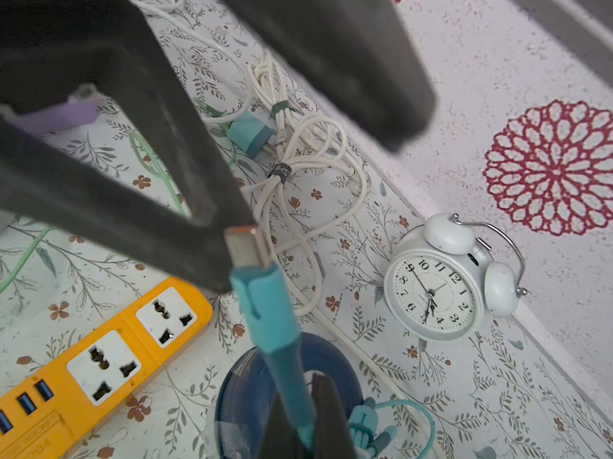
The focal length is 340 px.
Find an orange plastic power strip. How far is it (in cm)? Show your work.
Pixel: (4, 450)
Edges: (57, 357), (103, 420)
Apparent size = √((103 - 57)² + (420 - 357)²) = 78 px
True size ≈ 4.9 cm
Distance from the camera = focal length · true size / apparent size = 340 · 4.9 / 78 = 21.4 cm
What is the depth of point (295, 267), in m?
0.386
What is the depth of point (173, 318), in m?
0.273
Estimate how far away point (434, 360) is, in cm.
40.2
